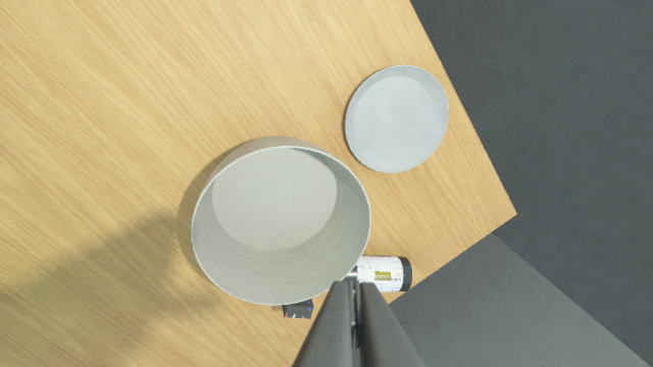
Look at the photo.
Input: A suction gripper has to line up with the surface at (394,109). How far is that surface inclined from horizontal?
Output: 0°
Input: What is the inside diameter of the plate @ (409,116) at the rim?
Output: 14.4 cm
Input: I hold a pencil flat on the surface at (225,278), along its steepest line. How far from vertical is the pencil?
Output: 6°
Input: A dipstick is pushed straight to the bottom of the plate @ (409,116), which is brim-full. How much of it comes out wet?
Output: 1.4 cm
